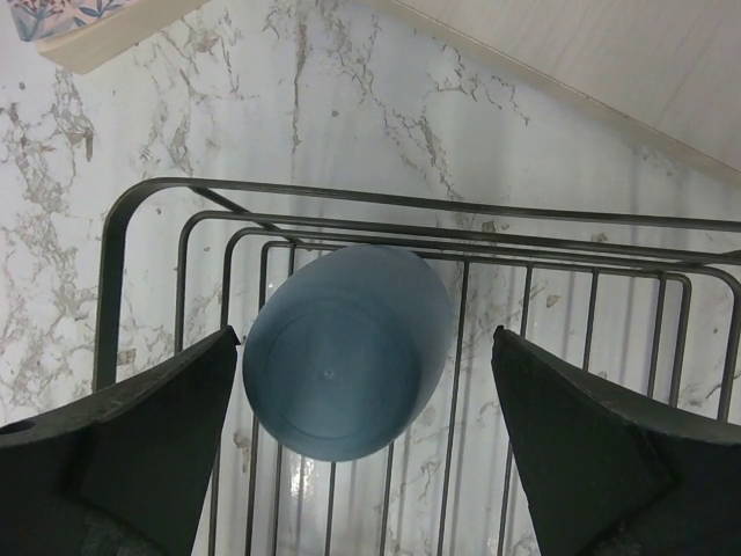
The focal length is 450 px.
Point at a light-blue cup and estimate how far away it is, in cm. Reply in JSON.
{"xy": [345, 348], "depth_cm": 12.6}
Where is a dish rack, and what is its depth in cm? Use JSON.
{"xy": [669, 312], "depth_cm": 23.1}
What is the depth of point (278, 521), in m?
0.272
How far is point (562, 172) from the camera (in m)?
0.236
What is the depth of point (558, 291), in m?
0.239
